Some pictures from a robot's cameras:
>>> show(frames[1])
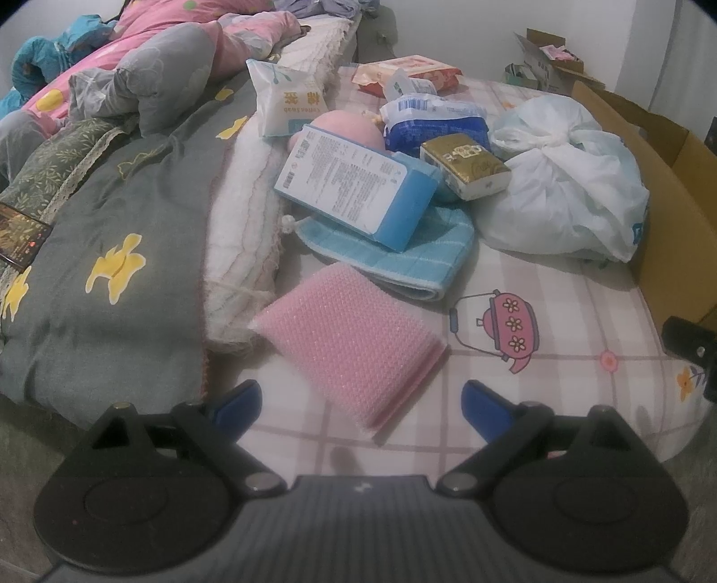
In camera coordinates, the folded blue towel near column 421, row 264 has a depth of 26.2 cm.
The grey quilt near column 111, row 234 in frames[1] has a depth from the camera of 25.9 cm.
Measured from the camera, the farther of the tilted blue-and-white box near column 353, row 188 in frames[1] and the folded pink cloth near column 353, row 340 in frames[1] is the tilted blue-and-white box.
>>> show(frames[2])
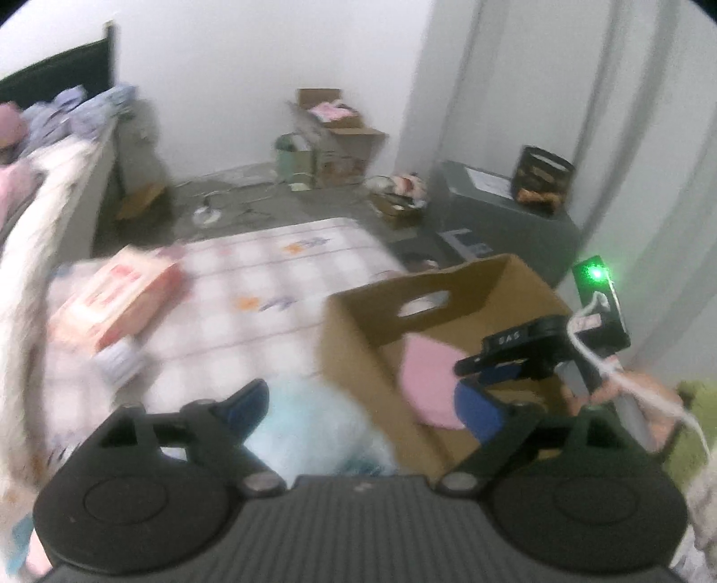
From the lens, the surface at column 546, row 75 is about 99.0 cm away.
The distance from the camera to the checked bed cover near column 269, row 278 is 48.6 cm.
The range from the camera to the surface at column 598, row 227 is 101.4 cm.
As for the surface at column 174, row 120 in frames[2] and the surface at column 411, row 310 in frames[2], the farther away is the surface at column 174, row 120 in frames[2].
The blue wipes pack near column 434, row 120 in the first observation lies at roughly 32.5 cm from the camera.
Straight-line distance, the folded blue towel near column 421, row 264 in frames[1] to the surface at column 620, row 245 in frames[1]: 19.1 cm.
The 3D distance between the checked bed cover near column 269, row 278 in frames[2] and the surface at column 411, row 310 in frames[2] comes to 21.8 cm.
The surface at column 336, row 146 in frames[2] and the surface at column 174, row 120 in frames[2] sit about 87.8 cm from each other.
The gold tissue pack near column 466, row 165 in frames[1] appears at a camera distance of 26.7 cm.
